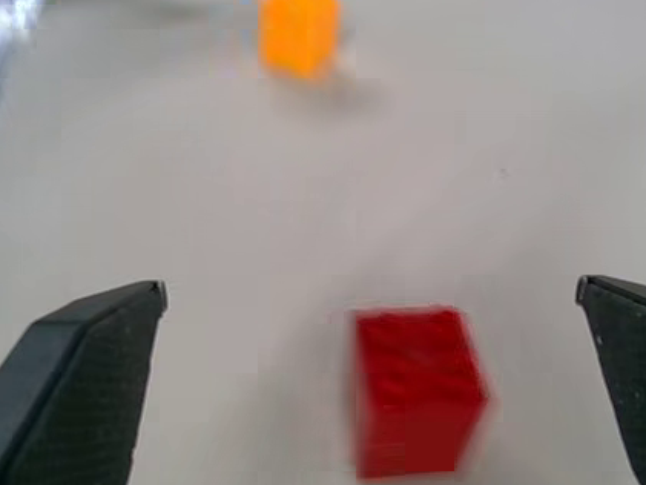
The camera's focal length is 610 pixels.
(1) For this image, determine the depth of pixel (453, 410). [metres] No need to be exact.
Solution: The depth is 0.15 m.
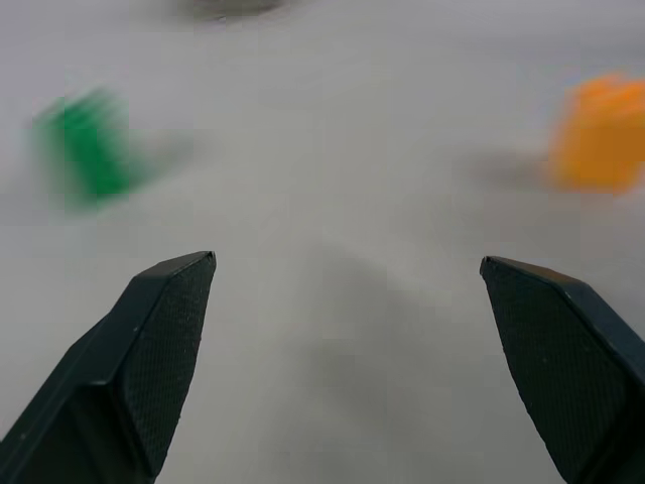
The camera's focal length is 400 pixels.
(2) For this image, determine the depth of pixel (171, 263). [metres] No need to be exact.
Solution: The depth is 0.09 m.
